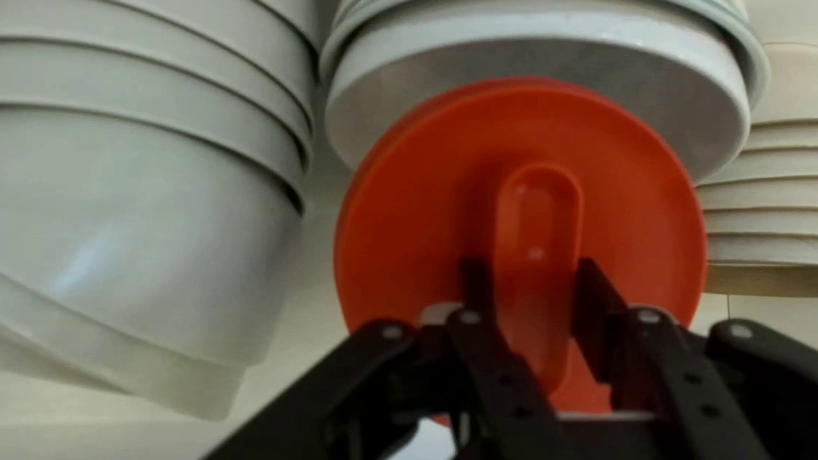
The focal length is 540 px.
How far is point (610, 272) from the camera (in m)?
0.177
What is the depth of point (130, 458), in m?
0.288
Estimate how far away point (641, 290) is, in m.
0.180
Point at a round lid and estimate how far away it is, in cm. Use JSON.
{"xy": [517, 177], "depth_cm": 15.3}
